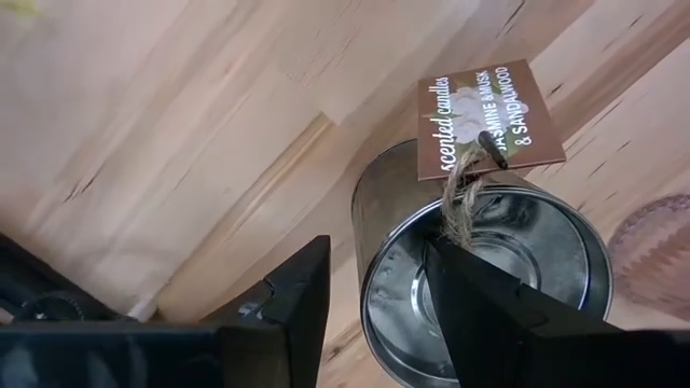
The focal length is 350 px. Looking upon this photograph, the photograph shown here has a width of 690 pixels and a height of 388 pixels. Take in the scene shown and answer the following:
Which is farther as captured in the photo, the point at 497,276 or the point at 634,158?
the point at 634,158

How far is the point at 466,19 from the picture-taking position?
0.15 metres

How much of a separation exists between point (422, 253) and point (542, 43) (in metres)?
0.12

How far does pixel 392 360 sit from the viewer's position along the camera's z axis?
0.360 ft

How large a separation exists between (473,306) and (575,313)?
0.02 m

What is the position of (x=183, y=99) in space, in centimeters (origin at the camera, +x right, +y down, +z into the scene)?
(-7.7, -4.6, 16.3)

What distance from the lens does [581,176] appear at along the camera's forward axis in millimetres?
175

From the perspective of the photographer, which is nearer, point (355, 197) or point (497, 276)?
point (497, 276)

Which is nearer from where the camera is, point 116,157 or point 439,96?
point 439,96

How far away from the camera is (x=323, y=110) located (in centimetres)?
16.4

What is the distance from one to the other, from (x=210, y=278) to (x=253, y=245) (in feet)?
0.11

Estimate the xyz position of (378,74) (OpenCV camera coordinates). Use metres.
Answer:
(0.014, -0.056, 0.159)

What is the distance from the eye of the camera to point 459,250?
93mm

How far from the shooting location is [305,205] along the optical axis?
0.18 m

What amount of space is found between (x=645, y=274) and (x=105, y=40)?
0.986 feet

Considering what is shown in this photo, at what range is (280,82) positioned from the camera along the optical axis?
0.525ft

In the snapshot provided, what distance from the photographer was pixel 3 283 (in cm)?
18.6

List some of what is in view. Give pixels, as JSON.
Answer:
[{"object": "brown tag", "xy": [508, 113]}]
